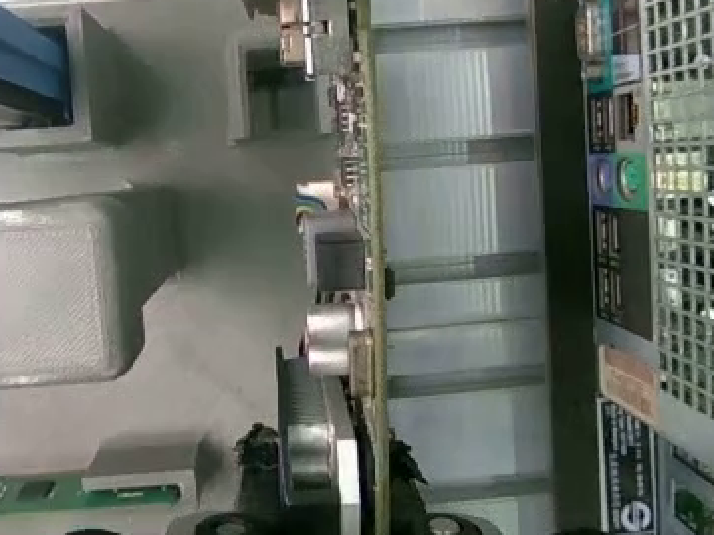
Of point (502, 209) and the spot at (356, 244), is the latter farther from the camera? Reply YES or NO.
NO
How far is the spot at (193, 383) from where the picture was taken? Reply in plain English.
The photo places the spot at (193, 383) at a depth of 26.1 cm.
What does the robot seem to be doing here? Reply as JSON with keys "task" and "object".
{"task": "handling a circuit board among computer parts", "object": "circuit board seen edge-on"}
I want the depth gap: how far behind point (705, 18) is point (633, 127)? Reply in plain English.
Point (633, 127) sits deeper in the scene than point (705, 18), by 3.7 cm.
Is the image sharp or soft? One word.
Soft
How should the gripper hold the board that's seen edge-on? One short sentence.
Grip it gently by bare board edges and keep pressure off the capacitors and other raised components.
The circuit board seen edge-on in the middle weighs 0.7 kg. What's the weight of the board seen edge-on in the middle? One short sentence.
It weighs 0.7 kg.
